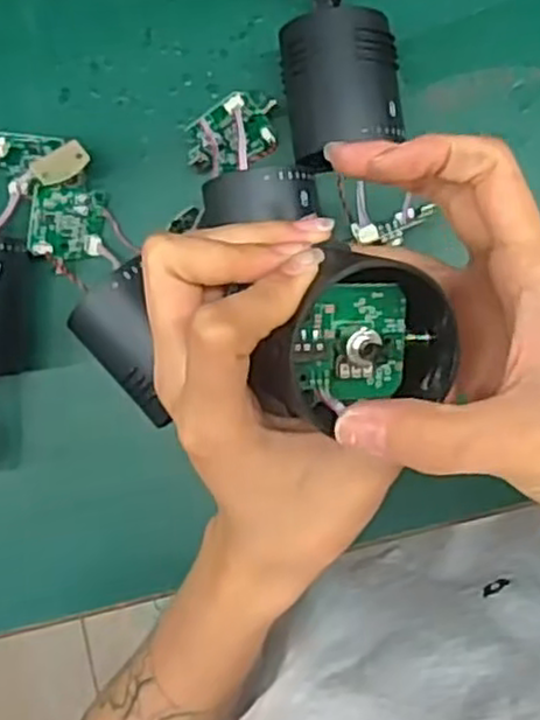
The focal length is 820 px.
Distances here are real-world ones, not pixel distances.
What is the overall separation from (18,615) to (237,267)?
0.32m

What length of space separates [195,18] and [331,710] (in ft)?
1.09

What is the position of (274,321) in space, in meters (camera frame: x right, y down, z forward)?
(0.002, -0.012, 0.221)

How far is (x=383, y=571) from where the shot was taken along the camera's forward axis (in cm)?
43.2

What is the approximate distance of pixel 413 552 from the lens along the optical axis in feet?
1.50

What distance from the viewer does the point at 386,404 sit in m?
0.23

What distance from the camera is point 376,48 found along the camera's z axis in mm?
365

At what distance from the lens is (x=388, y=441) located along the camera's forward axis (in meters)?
0.23

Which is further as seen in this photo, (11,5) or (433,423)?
(11,5)

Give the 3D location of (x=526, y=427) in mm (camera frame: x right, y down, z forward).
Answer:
(70, 17, 220)

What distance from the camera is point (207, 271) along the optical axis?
0.24 m

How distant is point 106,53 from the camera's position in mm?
426

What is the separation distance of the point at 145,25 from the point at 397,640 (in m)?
0.32

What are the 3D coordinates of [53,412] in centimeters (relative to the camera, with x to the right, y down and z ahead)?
(-12.2, 2.6, 48.7)

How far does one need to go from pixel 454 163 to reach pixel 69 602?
1.195 feet

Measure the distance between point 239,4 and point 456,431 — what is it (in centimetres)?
29.8

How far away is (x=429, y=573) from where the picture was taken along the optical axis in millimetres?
429

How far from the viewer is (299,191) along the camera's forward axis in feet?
1.22

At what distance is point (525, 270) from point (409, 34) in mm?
228

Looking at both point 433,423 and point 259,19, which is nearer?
point 433,423
